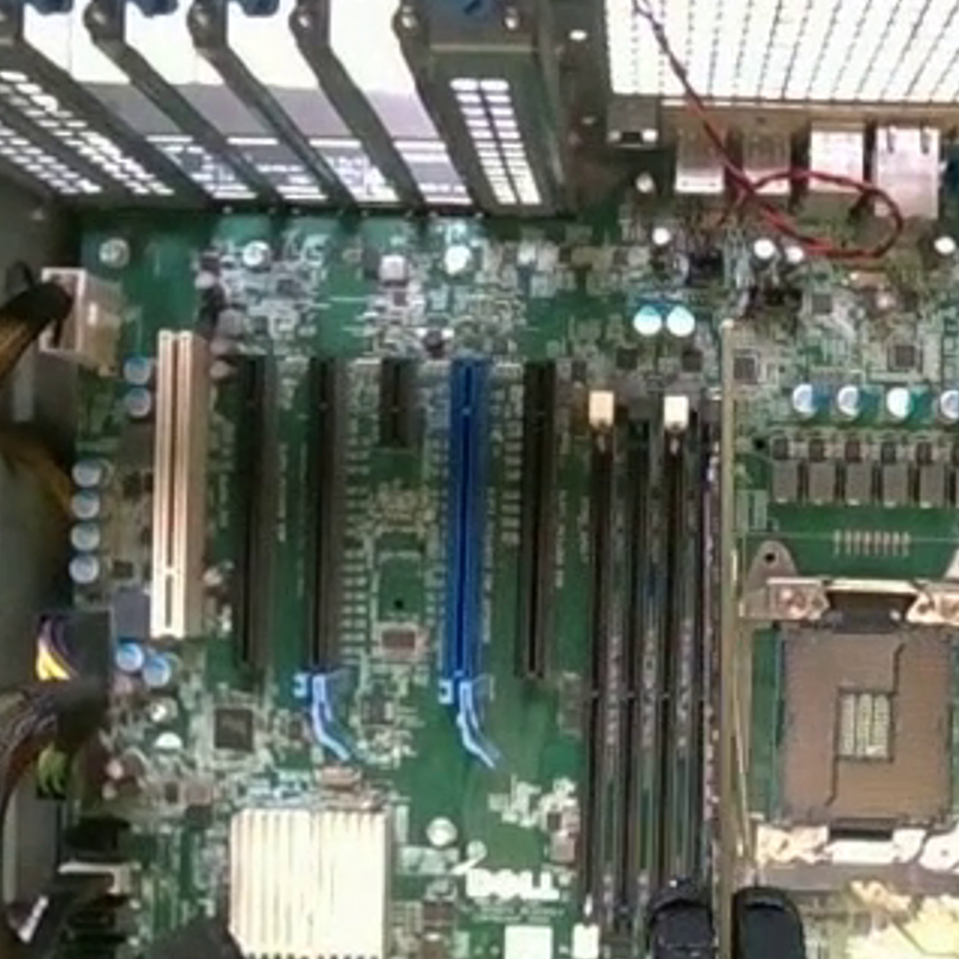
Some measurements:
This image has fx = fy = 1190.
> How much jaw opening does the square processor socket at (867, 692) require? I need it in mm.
47 millimeters
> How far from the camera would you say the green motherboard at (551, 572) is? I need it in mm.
339 millimeters
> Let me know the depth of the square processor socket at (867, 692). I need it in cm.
33.9 centimeters
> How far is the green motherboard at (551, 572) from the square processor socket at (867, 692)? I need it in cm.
9.7 centimeters
